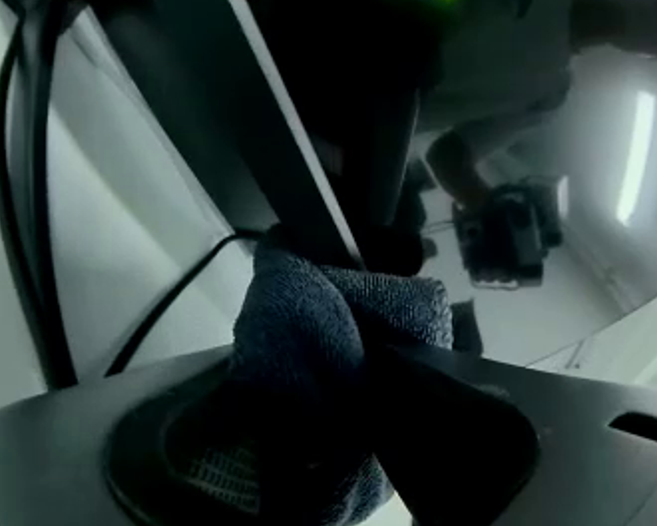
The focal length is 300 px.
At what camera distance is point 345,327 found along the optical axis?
0.292 feet

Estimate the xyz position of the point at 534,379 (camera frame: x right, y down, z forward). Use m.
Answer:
(0.047, 0.029, 0.064)

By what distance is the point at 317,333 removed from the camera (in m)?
0.085

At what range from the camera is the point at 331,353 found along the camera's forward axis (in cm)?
8.5

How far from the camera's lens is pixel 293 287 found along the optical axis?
0.290ft

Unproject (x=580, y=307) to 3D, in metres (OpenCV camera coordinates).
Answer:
(1.026, 0.232, 1.074)

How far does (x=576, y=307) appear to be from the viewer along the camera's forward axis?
3.479 ft

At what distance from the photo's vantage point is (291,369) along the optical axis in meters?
0.081

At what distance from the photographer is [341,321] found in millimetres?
89

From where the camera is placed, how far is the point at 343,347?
8.7 centimetres

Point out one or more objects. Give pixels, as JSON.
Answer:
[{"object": "monitor", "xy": [186, 44]}, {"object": "black cable", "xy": [4, 182]}]
